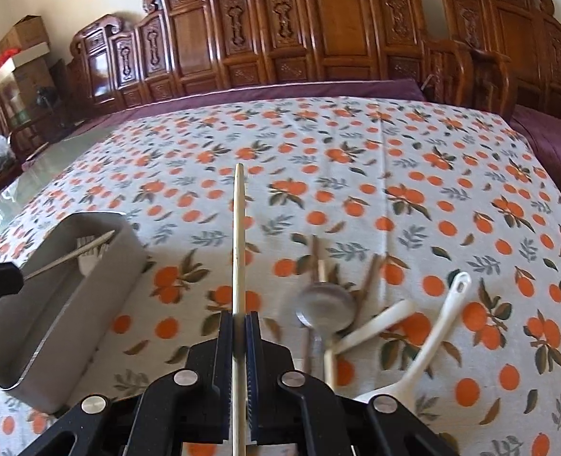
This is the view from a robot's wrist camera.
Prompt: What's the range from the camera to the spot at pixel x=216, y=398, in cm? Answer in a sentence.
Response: From the lens, the spot at pixel x=216, y=398 is about 6.8 cm away.

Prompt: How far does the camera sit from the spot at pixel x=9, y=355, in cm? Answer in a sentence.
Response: From the viewpoint of this photo, the spot at pixel x=9, y=355 is 19.0 cm away.

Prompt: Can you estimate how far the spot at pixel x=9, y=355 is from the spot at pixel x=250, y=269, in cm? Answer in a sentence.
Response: Between the spot at pixel x=250, y=269 and the spot at pixel x=9, y=355, the distance is 28.4 cm.

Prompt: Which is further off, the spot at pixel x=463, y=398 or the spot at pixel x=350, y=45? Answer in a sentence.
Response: Of the spot at pixel x=463, y=398 and the spot at pixel x=350, y=45, the more remote from the camera is the spot at pixel x=350, y=45.

